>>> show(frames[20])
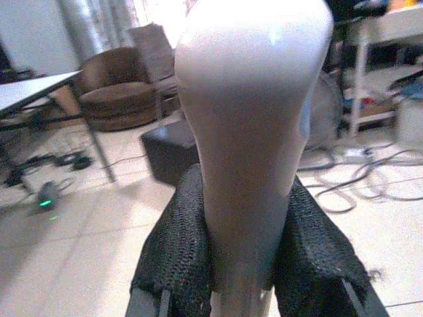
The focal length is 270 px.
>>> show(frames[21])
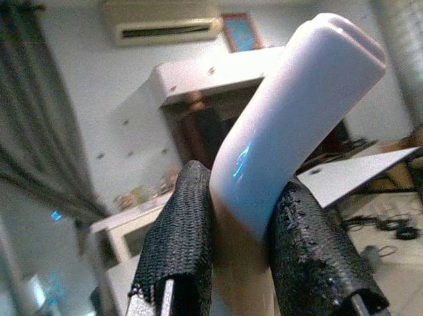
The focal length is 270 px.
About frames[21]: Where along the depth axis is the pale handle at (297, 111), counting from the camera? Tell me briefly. Somewhere near 0.067 meters.
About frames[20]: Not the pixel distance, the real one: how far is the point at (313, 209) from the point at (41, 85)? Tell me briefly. Somewhere around 1.320 meters.
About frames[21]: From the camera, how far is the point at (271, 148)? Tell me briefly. About 0.069 meters.
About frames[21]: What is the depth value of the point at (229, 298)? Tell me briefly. The camera is 0.082 meters from the point at (229, 298).
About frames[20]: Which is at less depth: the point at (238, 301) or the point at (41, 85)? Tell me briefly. Closer: the point at (238, 301)
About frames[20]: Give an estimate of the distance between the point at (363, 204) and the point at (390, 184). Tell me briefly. Close to 0.175 meters.
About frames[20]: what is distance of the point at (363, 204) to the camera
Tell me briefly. Its depth is about 1.066 meters.
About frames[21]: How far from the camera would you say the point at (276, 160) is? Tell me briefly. 0.069 meters or so.
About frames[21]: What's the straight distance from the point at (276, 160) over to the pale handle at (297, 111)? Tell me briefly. roughly 0.013 meters
